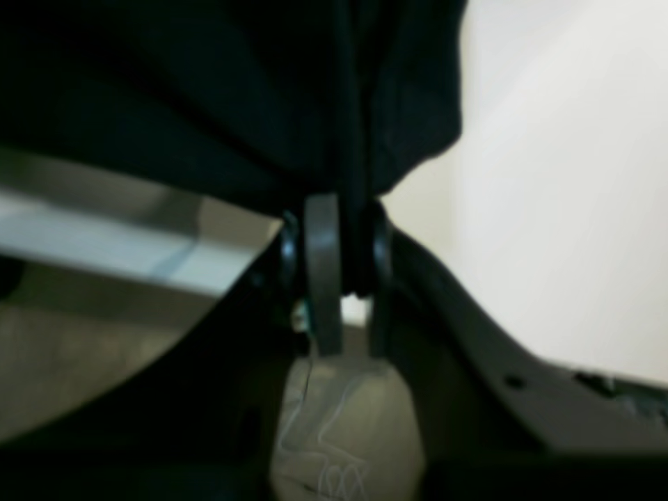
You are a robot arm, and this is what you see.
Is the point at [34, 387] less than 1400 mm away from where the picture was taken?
yes
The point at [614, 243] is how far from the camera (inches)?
8.9 in, roughly.
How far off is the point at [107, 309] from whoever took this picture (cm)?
The point at [107, 309] sits about 89.6 cm away.
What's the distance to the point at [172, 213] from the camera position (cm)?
I'd estimate 15.2 cm.
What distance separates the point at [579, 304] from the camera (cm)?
Maybe 23.8 cm.
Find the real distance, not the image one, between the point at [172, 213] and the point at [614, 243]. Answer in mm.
It comes to 247 mm.
